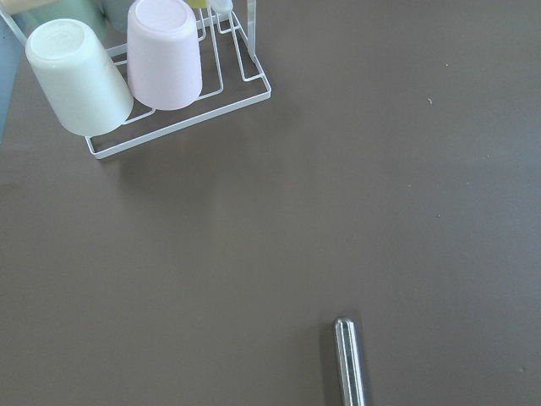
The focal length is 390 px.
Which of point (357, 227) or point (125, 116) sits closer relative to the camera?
point (125, 116)

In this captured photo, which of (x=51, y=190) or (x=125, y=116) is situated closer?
(x=125, y=116)

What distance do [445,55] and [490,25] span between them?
9.2cm

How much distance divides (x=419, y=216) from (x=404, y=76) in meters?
0.194

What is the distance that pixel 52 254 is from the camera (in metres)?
0.434

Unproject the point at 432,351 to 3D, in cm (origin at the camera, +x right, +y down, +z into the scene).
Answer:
(17.7, 16.0, 42.9)

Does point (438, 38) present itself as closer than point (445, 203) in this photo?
No

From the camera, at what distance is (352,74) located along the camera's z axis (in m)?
0.523

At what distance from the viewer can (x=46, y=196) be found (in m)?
0.452

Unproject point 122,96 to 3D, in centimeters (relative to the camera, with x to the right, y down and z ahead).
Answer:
(-14.4, -10.6, 38.3)

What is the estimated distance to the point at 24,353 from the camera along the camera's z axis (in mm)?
404

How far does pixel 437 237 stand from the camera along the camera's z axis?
46.7 centimetres

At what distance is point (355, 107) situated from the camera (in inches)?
20.05

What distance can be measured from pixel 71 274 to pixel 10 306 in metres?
0.068

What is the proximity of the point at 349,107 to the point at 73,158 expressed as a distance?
346mm

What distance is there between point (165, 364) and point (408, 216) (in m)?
0.321

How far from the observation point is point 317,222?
0.463 m

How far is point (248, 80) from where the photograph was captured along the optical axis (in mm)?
506

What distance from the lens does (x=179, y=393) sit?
0.403 m

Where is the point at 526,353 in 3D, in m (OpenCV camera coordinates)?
(0.284, 0.166, 0.435)

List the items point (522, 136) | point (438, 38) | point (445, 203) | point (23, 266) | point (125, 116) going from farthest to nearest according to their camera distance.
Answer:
point (438, 38) → point (522, 136) → point (445, 203) → point (23, 266) → point (125, 116)

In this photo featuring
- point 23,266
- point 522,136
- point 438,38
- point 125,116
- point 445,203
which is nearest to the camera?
point 125,116

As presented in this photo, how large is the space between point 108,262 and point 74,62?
0.214 m
